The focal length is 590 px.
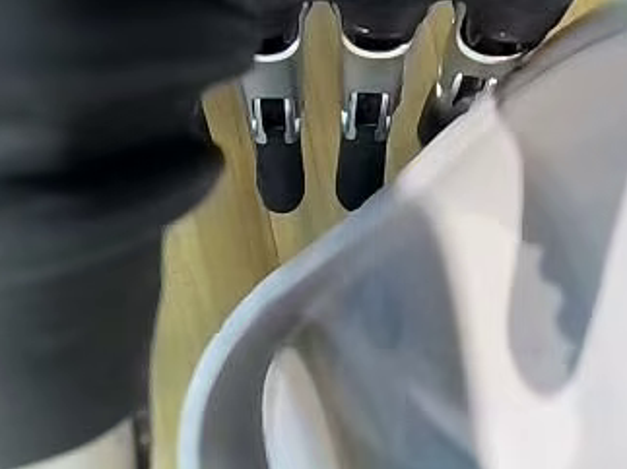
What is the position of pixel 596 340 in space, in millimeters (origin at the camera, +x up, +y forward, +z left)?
(-21, 113, -55)

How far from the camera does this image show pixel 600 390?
0.117m

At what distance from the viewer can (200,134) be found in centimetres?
6.1

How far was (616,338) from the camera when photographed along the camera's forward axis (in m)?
0.110

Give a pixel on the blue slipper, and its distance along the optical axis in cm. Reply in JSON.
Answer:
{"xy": [596, 312], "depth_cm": 10.9}

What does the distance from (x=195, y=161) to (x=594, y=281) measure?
8.4 centimetres

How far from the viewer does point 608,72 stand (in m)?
0.096

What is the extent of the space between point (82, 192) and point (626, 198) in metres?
0.093

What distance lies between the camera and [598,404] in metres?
0.118

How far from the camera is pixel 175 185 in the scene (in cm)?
5.4

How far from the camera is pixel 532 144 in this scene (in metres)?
0.115

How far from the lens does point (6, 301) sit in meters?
0.048

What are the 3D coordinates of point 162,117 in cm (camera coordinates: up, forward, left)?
(1.1, 5.3, 1.4)
